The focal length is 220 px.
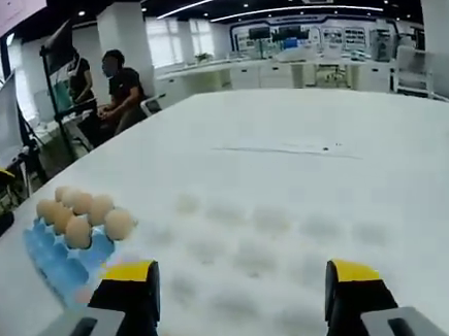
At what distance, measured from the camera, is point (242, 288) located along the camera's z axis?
6.30 inches

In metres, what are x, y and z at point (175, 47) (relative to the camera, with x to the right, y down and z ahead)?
(-1.483, -3.522, 5.565)

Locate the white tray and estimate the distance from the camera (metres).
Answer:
(320, 217), 0.236 metres

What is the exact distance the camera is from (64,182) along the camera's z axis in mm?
475

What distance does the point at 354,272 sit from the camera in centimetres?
8.1

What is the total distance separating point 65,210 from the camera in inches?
9.89

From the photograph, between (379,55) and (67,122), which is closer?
(67,122)

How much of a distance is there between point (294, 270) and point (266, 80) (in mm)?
2607

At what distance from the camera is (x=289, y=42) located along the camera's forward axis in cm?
295.4

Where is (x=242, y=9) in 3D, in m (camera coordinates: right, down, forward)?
(0.430, -4.780, 5.301)

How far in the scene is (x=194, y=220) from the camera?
0.243 meters

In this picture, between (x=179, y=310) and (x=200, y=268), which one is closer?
(x=179, y=310)

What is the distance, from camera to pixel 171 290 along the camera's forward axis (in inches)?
6.47

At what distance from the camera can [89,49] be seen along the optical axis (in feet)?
12.240

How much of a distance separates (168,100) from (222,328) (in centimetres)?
338.8

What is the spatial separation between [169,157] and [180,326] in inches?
15.04

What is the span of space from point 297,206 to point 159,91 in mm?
3358

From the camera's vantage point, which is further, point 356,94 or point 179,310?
point 356,94
